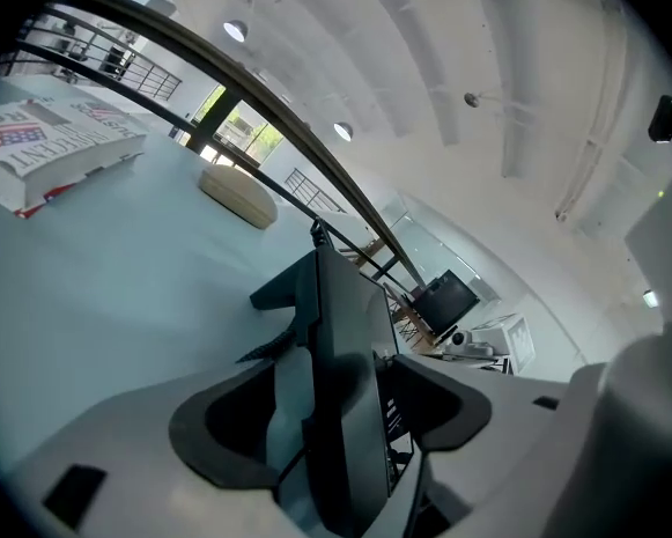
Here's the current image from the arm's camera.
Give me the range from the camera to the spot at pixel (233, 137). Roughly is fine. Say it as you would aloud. four hundred sixty-three centimetres
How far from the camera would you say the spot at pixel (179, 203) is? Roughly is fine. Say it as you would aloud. eighteen centimetres
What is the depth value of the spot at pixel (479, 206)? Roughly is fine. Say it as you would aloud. two hundred sixty-one centimetres
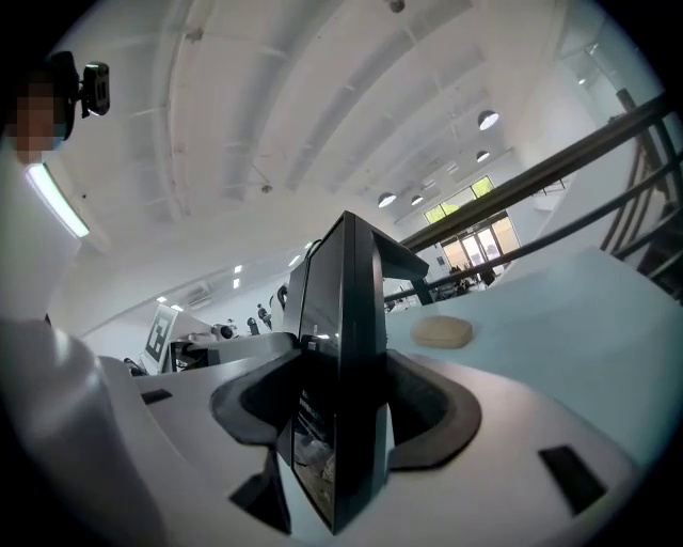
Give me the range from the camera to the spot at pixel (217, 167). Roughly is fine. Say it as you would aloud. two hundred six centimetres
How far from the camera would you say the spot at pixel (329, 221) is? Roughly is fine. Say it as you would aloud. four hundred fifty-eight centimetres
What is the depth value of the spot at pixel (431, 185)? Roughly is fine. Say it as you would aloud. five hundred twenty-eight centimetres
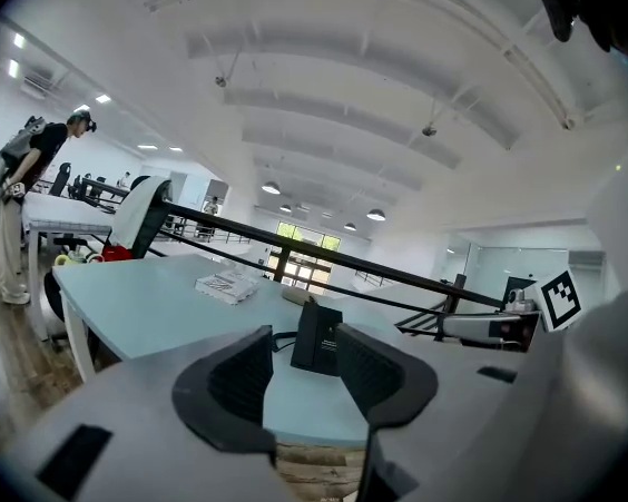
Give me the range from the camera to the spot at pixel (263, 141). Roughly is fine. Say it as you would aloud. four hundred twenty-five centimetres
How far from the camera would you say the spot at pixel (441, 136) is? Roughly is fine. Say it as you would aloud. two hundred forty-seven centimetres
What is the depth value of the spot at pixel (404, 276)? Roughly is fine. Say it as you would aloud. one hundred eleven centimetres
